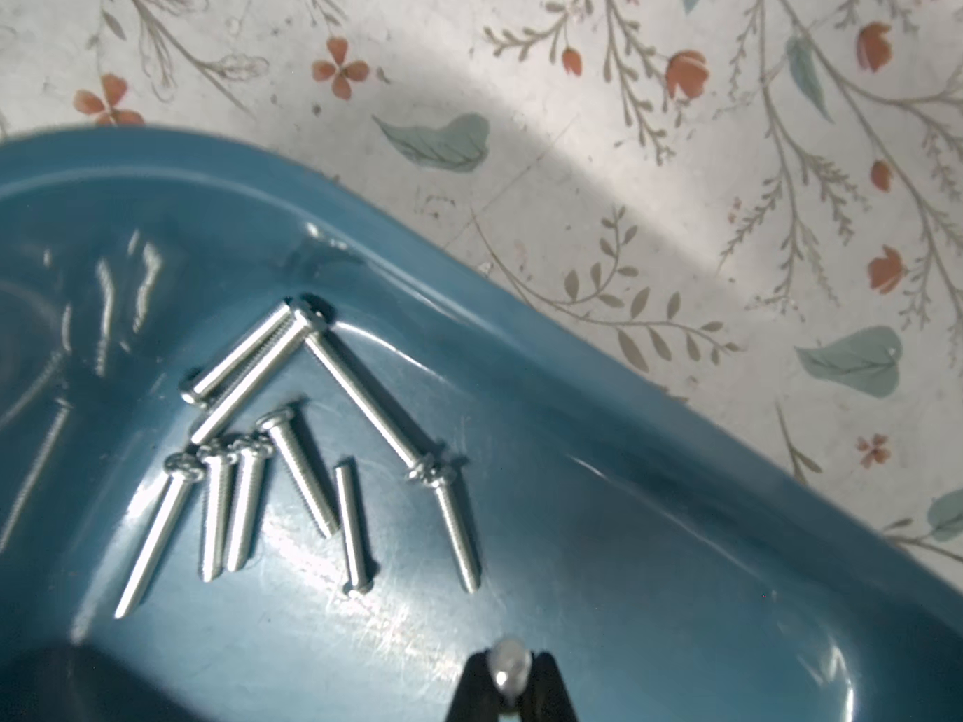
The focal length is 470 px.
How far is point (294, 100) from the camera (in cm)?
11.5
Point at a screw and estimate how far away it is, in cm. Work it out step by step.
Position in the image: (277, 422)
Endpoints: (270, 412), (335, 515)
Size in pixels = √((335 − 270)² + (515 − 412)²) = 122 px
Physical size ≈ 3.0 cm
Distance = focal length × physical size / size in pixels = 470 × 3.0 / 122 = 11.6 cm
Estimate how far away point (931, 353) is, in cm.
14.3
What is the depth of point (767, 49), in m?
0.126
